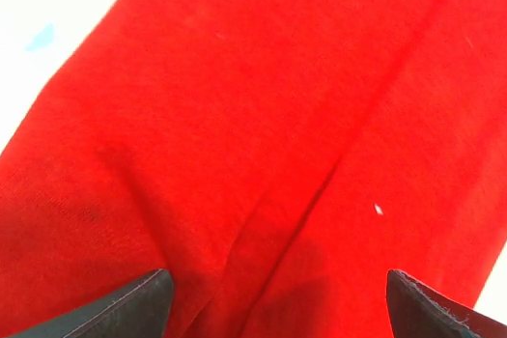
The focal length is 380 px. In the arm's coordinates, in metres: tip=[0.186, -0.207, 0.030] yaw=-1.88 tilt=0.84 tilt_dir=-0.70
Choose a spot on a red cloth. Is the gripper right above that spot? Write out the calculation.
Red cloth: pixel (224, 135)
Where the gripper would land: (256, 265)
Gap right in the picture ~ -0.015 m
Gap up in the picture ~ 0.057 m
Picture right, in the arm's axes = (cos(yaw), sin(yaw)) = (cos(-1.88), sin(-1.88)) = (-0.304, -0.953)
Picture up, in the arm's axes = (-sin(yaw), cos(yaw)) = (0.953, -0.304)
Move = gap right * picture right + gap up * picture up = -0.015 * (-0.304, -0.953) + 0.057 * (0.953, -0.304) = (0.059, -0.003) m
Target = tip + move = (0.186, -0.207) + (0.059, -0.003) = (0.245, -0.210) m
Length of the move = sqrt(0.059**2 + (-0.003)**2) = 0.059 m
Lined up (within 0.02 m)? 0.059 >= 0.02, so no
